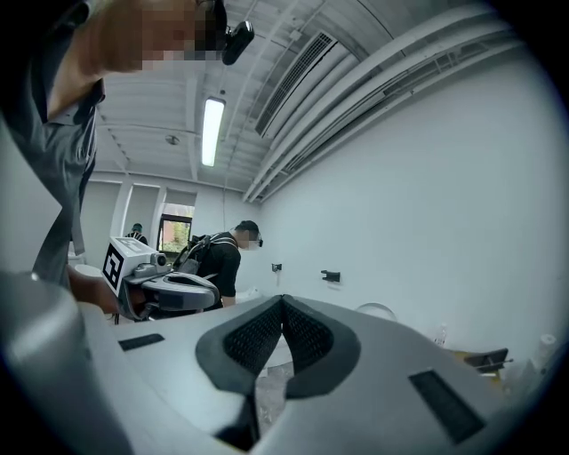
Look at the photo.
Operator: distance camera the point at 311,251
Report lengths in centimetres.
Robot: From the lens, the point at 311,251 is about 152.2 cm away.
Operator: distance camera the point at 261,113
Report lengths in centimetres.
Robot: From the lens, the point at 261,113 is about 115.7 cm away.
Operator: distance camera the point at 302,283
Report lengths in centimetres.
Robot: From the lens, the point at 302,283 is about 158.0 cm away.
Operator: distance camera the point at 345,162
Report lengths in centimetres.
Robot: From the lens, the point at 345,162 is about 121.8 cm away.
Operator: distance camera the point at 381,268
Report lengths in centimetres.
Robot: From the lens, the point at 381,268 is about 83.5 cm away.
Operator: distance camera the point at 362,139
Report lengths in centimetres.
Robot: From the lens, the point at 362,139 is about 104.5 cm away.
